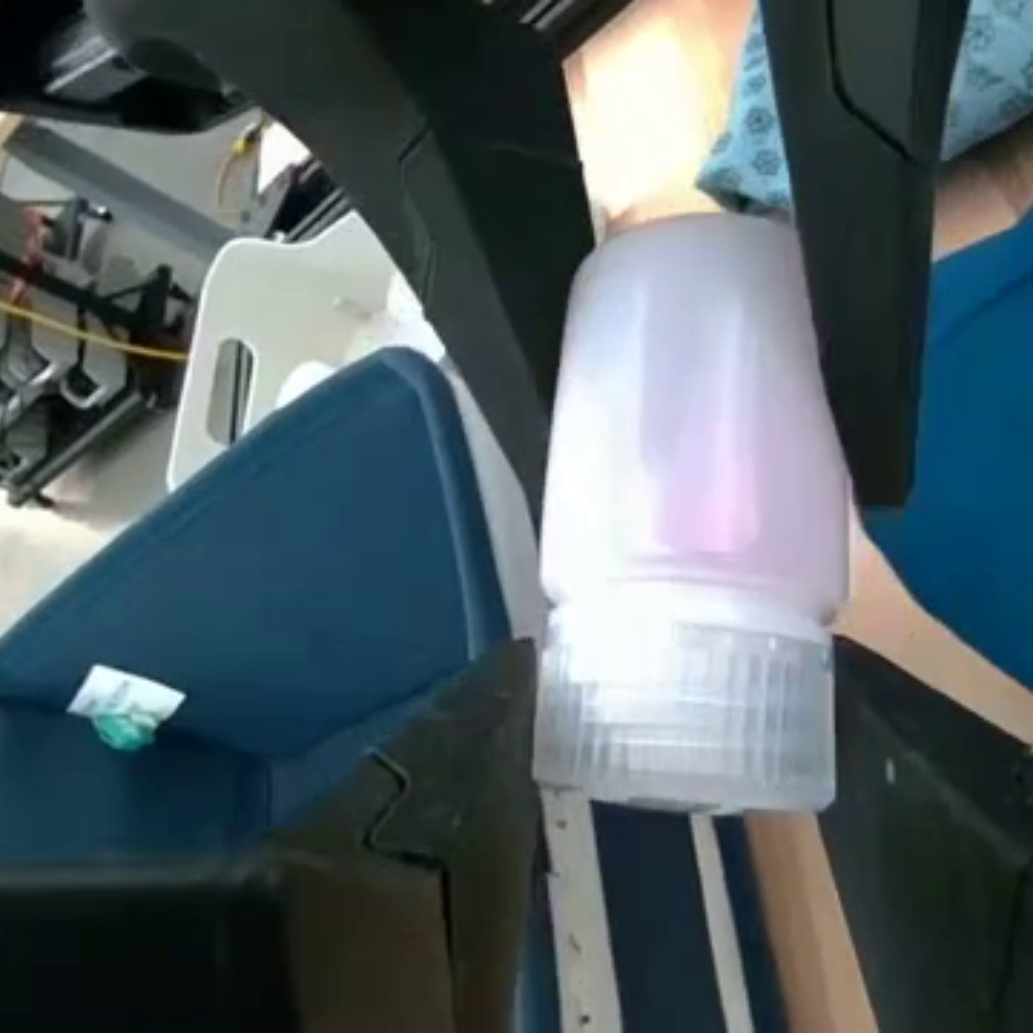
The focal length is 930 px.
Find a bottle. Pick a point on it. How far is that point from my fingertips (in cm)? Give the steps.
Where the fingertips would meet: pixel (676, 688), depth ≈ 11.0 cm
Bottle: pixel (692, 569), depth ≈ 9.3 cm
Forward = object depth − fingertip depth = 9.3 − 11.0 = -1.7 cm
Right of the fingertips ≈ 0.0 cm
Down from the fingertips ≈ -1.5 cm
Total distance = √(forward² + right² + down²) = √((-1.7)² + 0.0² + (-1.5)²) = 2.3 cm
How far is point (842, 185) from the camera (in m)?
0.10
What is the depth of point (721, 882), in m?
0.24
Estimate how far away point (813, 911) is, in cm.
24.9
